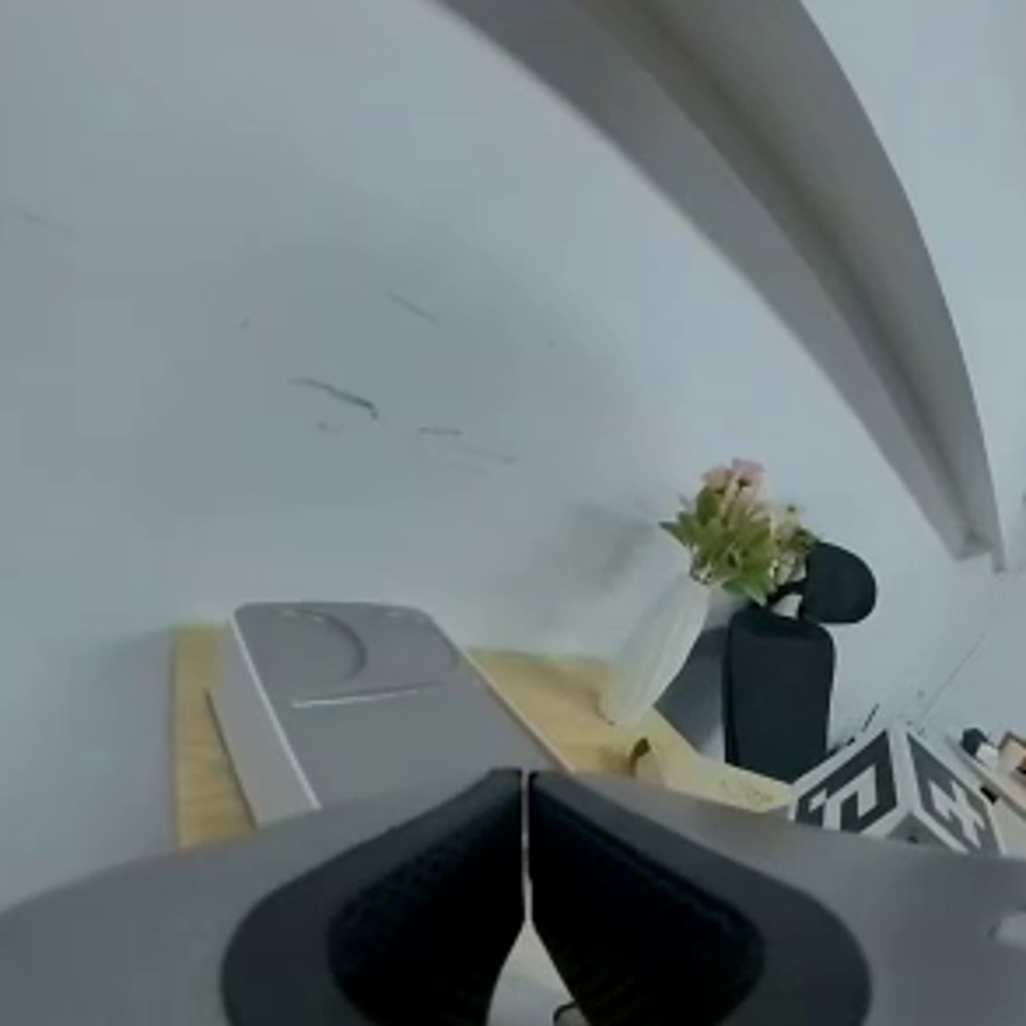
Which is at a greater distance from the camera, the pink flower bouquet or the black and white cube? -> The pink flower bouquet
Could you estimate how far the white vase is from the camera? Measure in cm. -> 63.9 cm
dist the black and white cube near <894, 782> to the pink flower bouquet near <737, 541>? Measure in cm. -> 46.1 cm
